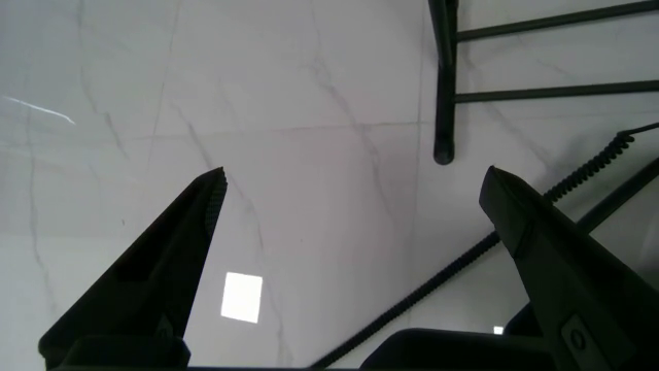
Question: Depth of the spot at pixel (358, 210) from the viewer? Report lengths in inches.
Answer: 28.6 in

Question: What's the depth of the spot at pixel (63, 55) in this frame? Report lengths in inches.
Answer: 49.3 in

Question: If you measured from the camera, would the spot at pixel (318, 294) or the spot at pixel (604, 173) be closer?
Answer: The spot at pixel (604, 173)

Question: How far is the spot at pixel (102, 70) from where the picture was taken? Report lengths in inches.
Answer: 45.1 in

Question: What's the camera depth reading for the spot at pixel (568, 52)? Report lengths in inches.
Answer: 24.9 in

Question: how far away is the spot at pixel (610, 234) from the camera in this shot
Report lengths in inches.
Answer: 22.0 in

